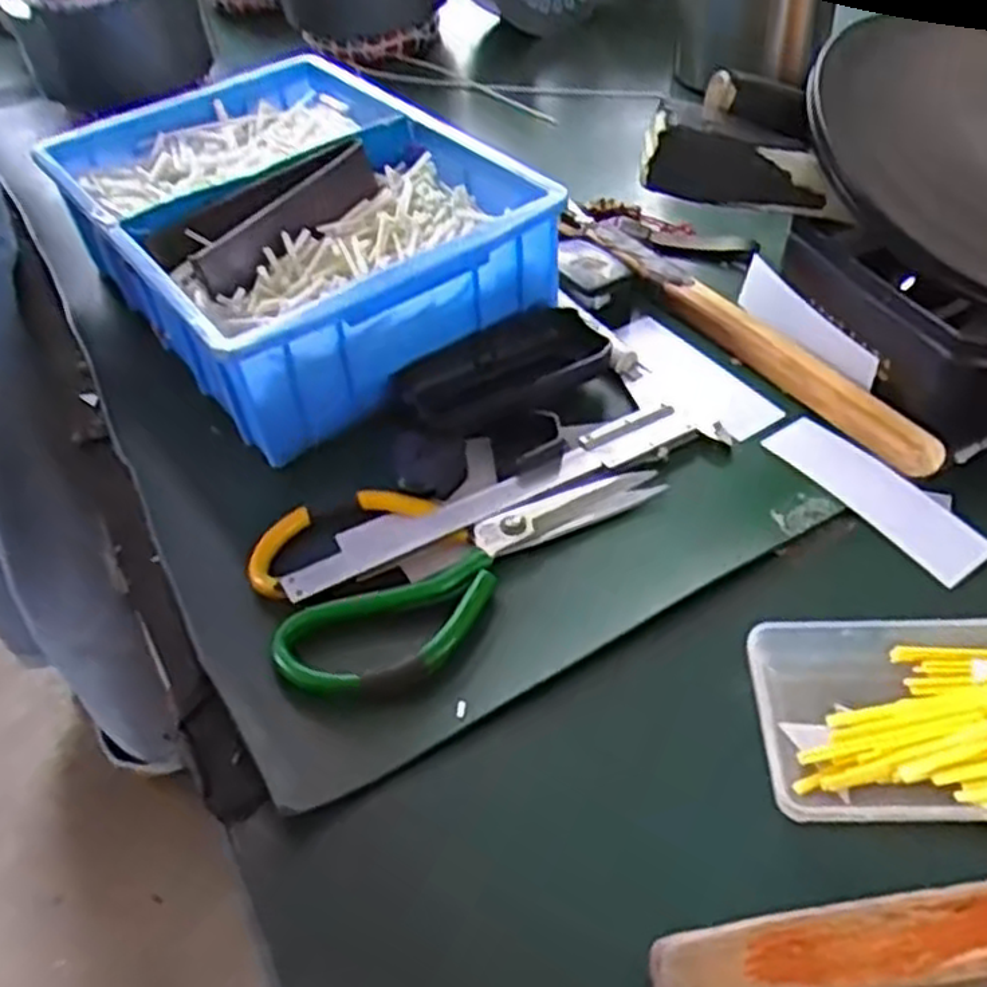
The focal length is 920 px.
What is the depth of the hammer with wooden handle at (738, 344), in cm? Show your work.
Opposite edges: (564, 217), (940, 470)
True span ≈ 25.1 cm
Apparent span = √((940 - 564)² + (470 - 217)²) = 453 px
Depth = focal length · true span / apparent span = 920 · 25.1 / 453 = 51.0 cm
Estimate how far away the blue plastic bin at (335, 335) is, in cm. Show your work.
Opposite edges: (204, 394), (555, 181)
True span ≈ 25.0 cm
Apparent span = √((555 - 204)² + (394 - 181)²) = 411 px
Depth = focal length · true span / apparent span = 920 · 25.0 / 411 = 56.0 cm
